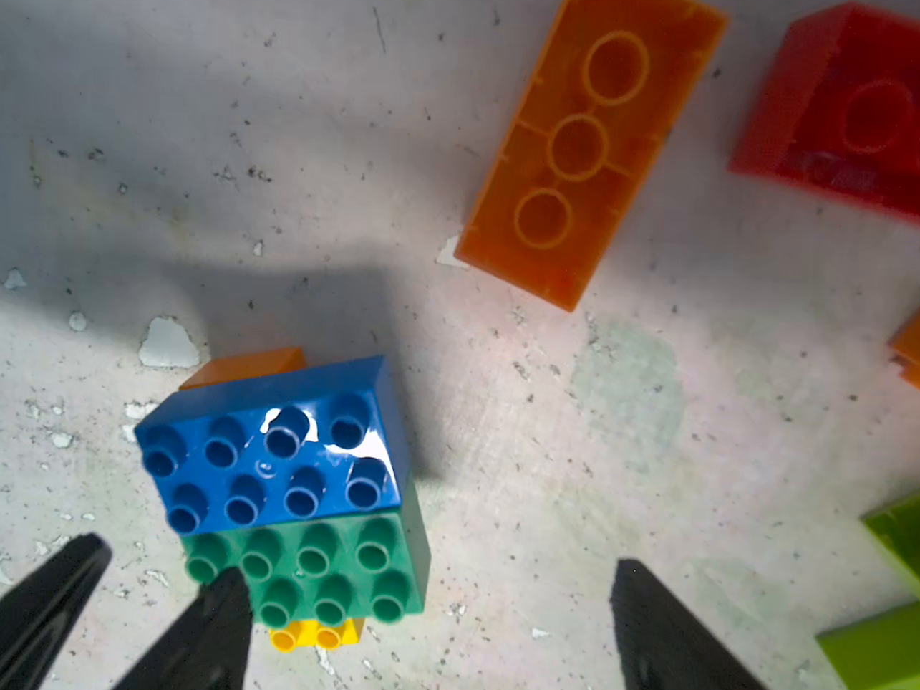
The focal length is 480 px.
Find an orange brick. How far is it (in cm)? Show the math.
Location: (634, 37)
Endpoints: (522, 101), (652, 163)
Size in the image = sqrt((652 - 522)^2 + (163 - 101)^2) = 144 px
True size: about 3.2 cm
Depth = focal length * true size / size in the image = 480 * 3.2 / 144 = 10.7 cm
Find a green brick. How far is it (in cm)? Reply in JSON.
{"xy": [333, 569], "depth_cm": 12.8}
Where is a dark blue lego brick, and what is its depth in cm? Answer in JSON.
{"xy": [286, 446], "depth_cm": 11.6}
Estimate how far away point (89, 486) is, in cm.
18.6
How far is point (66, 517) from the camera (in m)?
0.192
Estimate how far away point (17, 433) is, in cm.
18.3
